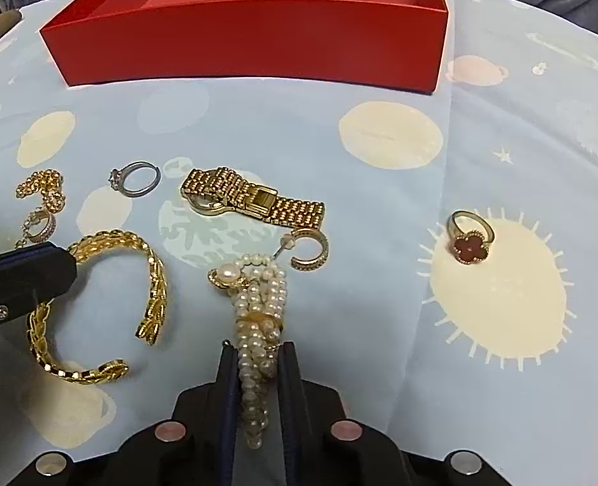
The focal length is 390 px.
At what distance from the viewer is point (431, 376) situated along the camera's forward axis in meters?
0.121

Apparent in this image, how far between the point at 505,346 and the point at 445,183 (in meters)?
0.074

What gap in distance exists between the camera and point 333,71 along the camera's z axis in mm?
195

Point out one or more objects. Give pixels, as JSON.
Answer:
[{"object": "hoop earring", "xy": [311, 249]}, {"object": "pearl bracelet", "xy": [257, 331]}, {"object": "red clover ring", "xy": [467, 239]}]

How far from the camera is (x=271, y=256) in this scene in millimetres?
148

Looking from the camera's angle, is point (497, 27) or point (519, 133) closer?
point (519, 133)

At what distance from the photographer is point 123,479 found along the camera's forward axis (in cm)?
5.7

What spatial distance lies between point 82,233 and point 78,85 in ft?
0.442

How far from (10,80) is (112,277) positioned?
0.255m

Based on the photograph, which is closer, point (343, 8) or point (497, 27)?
point (343, 8)

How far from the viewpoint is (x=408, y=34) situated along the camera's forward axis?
16.6cm

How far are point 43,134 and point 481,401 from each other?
0.876 ft

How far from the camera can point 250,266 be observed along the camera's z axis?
5.56 inches

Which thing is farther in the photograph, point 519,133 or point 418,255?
point 519,133

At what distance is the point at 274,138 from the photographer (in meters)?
0.181

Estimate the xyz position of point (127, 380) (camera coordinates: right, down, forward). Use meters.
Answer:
(-0.060, 0.049, 0.124)

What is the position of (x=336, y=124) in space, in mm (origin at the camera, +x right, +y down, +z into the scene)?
(19, -57, 184)

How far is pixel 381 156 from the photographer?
6.78 inches
